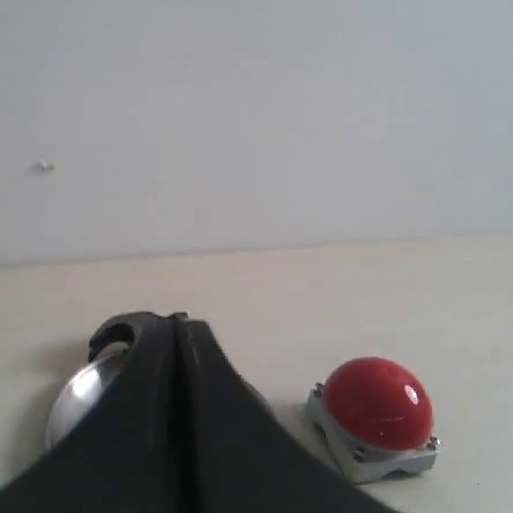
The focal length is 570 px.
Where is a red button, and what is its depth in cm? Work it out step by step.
Location: (377, 400)
Opposite edges: (360, 440), (402, 366)
Size in the image = √((402 − 360)² + (440 − 366)²) = 85 px
Actual size ≈ 7.3 cm
Depth = focal length × actual size / size in the image = 570 × 7.3 / 85 = 49.0 cm
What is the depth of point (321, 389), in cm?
51.2
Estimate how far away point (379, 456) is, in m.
0.47
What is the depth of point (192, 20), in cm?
56.1
